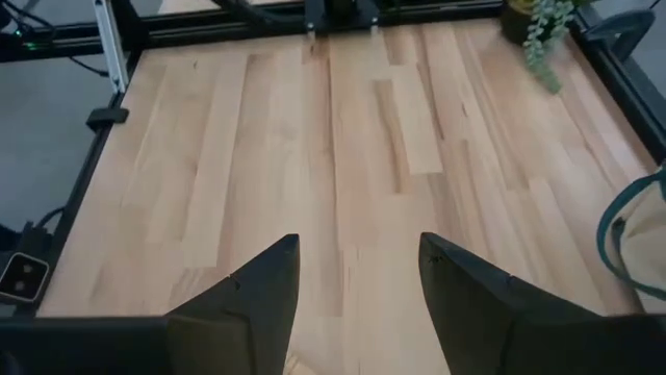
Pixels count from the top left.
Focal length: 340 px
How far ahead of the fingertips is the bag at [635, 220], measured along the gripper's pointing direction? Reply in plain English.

Estimated 19.4 centimetres.

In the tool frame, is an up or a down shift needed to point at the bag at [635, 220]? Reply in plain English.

Go down.

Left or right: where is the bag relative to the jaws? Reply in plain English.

Right, that's it.

